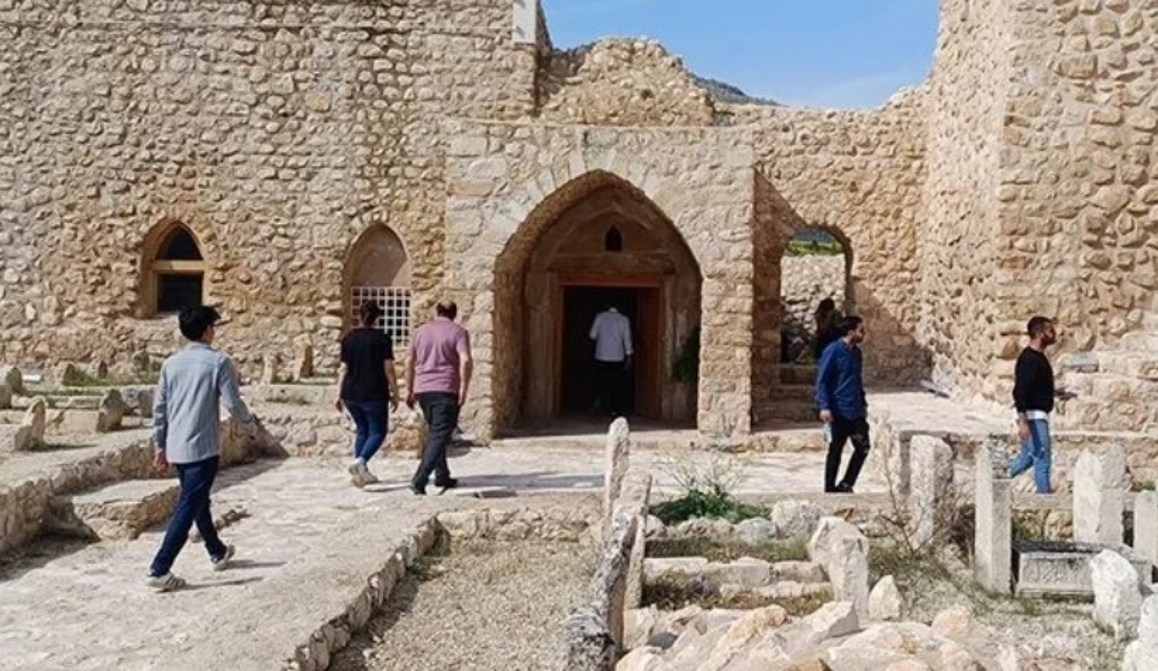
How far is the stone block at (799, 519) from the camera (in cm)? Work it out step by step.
Edges: (769, 514), (822, 514)
Physical size ≈ 36.1 cm
Size in pixels = 822 - 769 = 53 px
Focal length ≈ 1120 px
Depth = focal length · physical size / size in pixels = 1120 · 36.1 / 53 = 762.9 cm
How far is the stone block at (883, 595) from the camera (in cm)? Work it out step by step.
Edges: (887, 575), (887, 621)
Physical size ≈ 24.2 cm
Size in pixels = 621 - 575 = 46 px
Depth = focal length · physical size / size in pixels = 1120 · 24.2 / 46 = 589.2 cm
